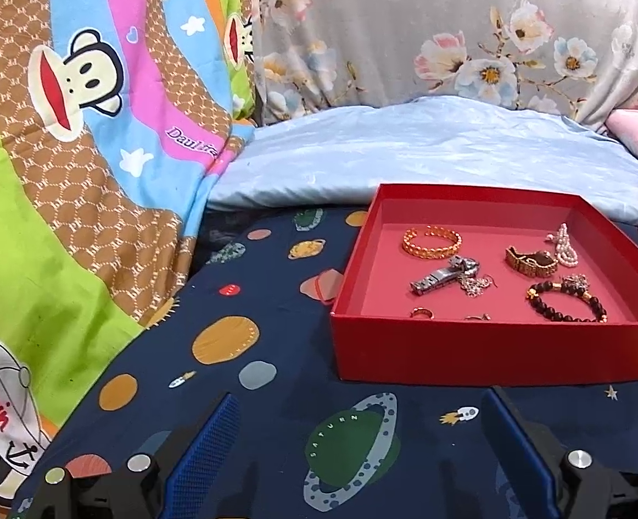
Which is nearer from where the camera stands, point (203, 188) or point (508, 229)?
point (508, 229)

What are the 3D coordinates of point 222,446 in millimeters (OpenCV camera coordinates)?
(-32, 58, 92)

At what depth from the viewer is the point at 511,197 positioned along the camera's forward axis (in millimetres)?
329

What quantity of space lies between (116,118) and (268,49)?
0.805 metres

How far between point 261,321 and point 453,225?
23.7cm

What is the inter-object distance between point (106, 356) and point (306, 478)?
257mm

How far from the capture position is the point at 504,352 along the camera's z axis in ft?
0.492

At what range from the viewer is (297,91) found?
113.5cm

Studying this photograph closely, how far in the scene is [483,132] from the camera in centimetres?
73.3

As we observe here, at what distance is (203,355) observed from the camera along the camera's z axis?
22.9 centimetres

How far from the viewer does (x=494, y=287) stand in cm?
25.1

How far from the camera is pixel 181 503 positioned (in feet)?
0.201

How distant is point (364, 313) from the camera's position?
24.5 cm

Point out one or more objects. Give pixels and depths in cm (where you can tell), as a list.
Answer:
- gold chain bangle (432, 242)
- monkey-print blanket (56, 160)
- shallow red box (501, 349): 15.0 cm
- dark bead bracelet (569, 300)
- pale blue quilt (413, 149): 56.7 cm
- silver watch band (443, 276)

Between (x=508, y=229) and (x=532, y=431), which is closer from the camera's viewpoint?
(x=532, y=431)

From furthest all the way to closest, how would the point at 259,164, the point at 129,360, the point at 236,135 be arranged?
the point at 236,135 > the point at 259,164 > the point at 129,360

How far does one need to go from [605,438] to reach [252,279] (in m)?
0.308

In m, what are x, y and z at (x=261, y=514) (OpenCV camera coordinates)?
(-0.031, 0.117, 0.123)
